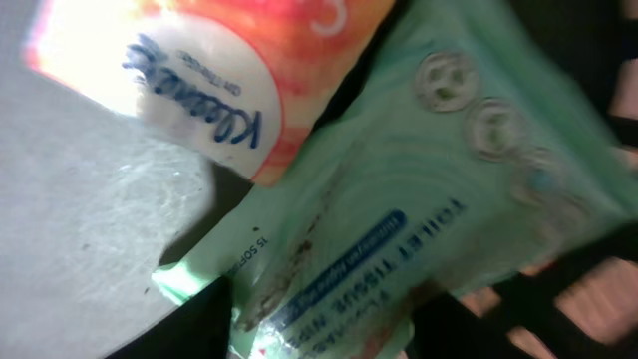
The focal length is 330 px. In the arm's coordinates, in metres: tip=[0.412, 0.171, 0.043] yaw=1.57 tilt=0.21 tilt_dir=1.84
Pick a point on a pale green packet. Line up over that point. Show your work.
Pale green packet: pixel (464, 179)
Going straight down, the gripper lands at: (318, 294)
Offset right in the image ≈ 0.031 m
Offset up in the image ≈ 0.040 m
Image right, in the arm's axes = (cos(yaw), sin(yaw)) = (cos(1.57), sin(1.57)) = (0.001, 1.000)
Image up, in the arm's axes = (-sin(yaw), cos(yaw)) = (-1.000, 0.001)
Move = offset right × image right + offset up × image up = 0.031 × (0.001, 1.000) + 0.040 × (-1.000, 0.001) = (-0.040, 0.031) m
Goal = tip + move = (0.412, 0.171) + (-0.040, 0.031) = (0.372, 0.202) m
Length of the move = √((-0.040)² + 0.031²) = 0.051 m
Lined up before moving (within 0.02 m)? 0.051 ≥ 0.02, so no
